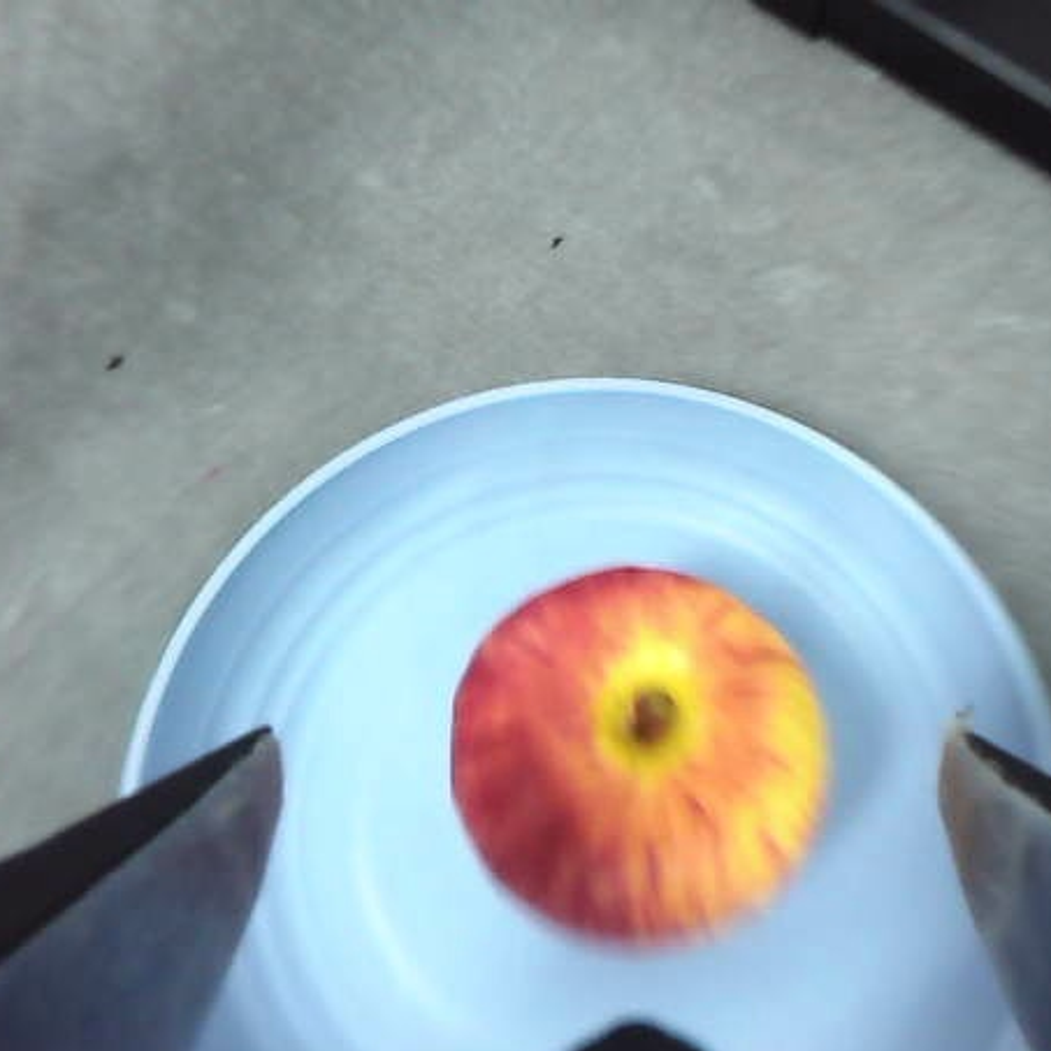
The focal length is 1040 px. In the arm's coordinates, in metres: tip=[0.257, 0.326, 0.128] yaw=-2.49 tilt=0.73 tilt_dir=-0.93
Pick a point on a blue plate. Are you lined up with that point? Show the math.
Blue plate: pixel (395, 987)
Where the gripper would land, going straight down: (613, 803)
Gap right in the picture ≈ -0.046 m
Gap up in the picture ≈ -0.031 m
Picture right, in the arm's axes = (cos(yaw), sin(yaw)) = (cos(-2.49), sin(-2.49)) = (-0.795, -0.606)
Picture up, in the arm's axes = (-sin(yaw), cos(yaw)) = (0.606, -0.795)
Move = gap right × picture right + gap up × picture up = -0.046 × (-0.795, -0.606) + (-0.031) × (0.606, -0.795) = (0.018, 0.053) m
New position = tip + move = (0.257, 0.326) + (0.018, 0.053) = (0.275, 0.379) m
Length of the move = √(0.018² + 0.053²) = 0.056 m
Lined up (within 0.02 m)? 0.056 ≥ 0.02, so no
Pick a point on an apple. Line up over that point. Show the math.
Apple: pixel (641, 755)
Where the gripper would land, going straight down: (613, 803)
Gap right in the picture ≈ 0.005 m
Gap up in the picture ≈ 0.008 m
Picture right, in the arm's axes = (cos(yaw), sin(yaw)) = (cos(-2.49), sin(-2.49)) = (-0.795, -0.606)
Picture up, in the arm's axes = (-sin(yaw), cos(yaw)) = (0.606, -0.795)
Move = gap right × picture right + gap up × picture up = 0.005 × (-0.795, -0.606) + 0.008 × (0.606, -0.795) = (0.001, -0.009) m
New position = tip + move = (0.257, 0.326) + (0.001, -0.009) = (0.258, 0.317) m
Length of the move = √(0.001² + (-0.009)²) = 0.009 m
Lined up already (within 0.02 m)? 0.009 < 0.02, so yes
